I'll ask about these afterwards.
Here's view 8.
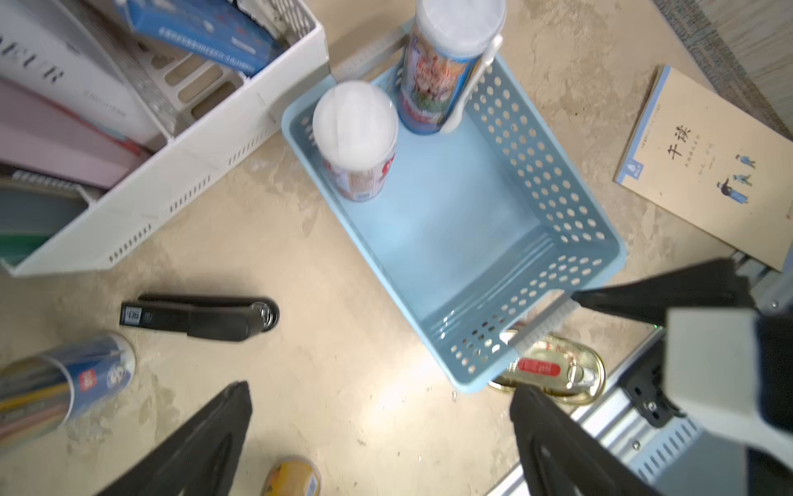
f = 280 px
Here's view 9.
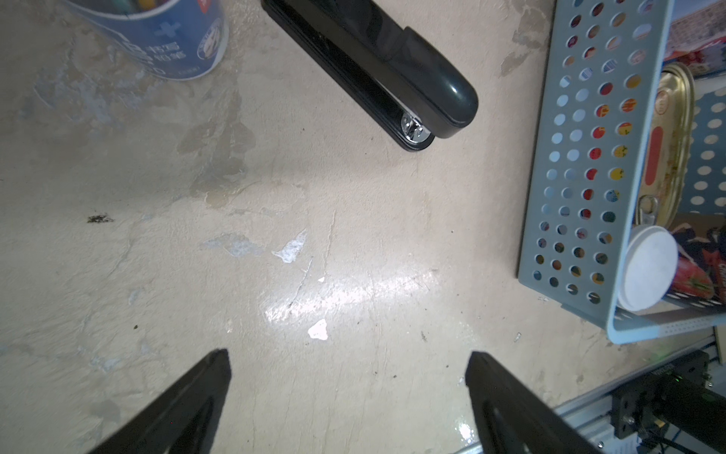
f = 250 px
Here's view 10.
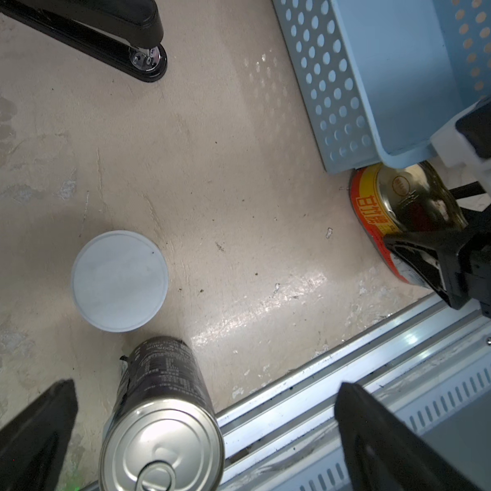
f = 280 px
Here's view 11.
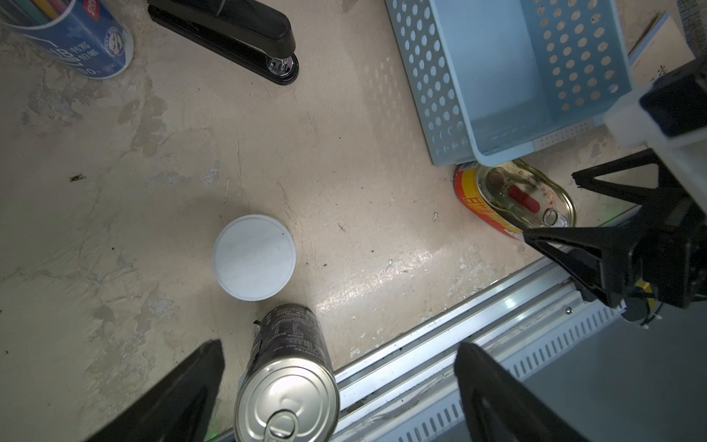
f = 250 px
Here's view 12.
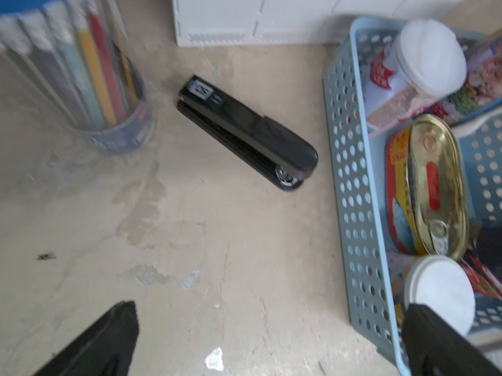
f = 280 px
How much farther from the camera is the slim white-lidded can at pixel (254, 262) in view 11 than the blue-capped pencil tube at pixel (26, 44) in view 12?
8.9cm.
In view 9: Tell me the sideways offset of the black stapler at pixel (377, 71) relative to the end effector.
Right by 1.6cm.
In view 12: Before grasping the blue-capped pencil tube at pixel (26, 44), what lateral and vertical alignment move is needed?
Left by 9.6cm, up by 7.5cm.
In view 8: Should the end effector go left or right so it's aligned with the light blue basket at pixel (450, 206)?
Right.
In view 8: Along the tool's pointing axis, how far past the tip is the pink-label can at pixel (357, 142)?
About 15.1cm.
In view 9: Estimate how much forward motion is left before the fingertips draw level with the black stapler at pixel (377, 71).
About 11.6cm.
